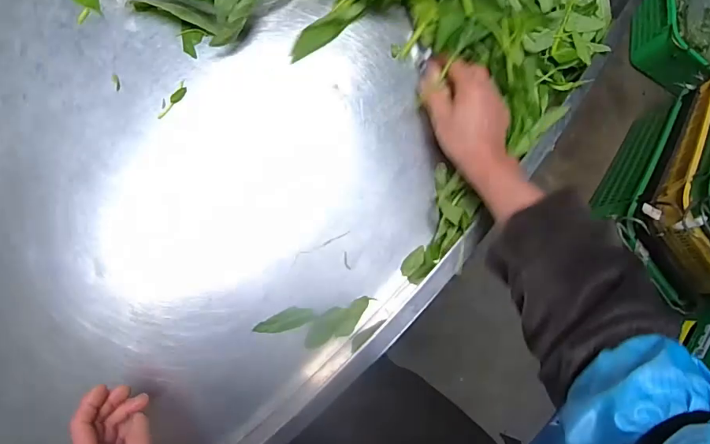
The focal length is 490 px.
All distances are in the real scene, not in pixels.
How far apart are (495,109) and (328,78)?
7.22 inches

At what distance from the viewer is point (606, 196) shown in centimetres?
151.5

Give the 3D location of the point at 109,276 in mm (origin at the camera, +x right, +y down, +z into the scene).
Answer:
(-249, 65, 455)

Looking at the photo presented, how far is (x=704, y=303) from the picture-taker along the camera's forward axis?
1.264 metres

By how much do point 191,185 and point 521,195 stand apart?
12.96 inches

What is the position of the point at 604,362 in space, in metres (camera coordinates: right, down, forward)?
(0.172, 0.104, 0.297)

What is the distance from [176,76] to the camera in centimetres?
48.3

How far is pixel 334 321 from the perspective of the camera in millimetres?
513

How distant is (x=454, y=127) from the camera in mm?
477

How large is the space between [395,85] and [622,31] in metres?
1.886

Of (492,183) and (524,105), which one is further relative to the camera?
(524,105)

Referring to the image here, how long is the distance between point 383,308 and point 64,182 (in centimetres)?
36.9

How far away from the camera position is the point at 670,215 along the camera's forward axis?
1114 millimetres

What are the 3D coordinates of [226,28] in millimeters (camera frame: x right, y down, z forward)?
(-129, -192, 450)

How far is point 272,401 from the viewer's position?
19.47 inches

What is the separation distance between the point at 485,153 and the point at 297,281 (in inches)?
9.01

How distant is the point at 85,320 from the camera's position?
443 mm

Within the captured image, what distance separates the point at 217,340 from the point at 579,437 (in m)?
0.354

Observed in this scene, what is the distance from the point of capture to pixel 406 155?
1.740ft
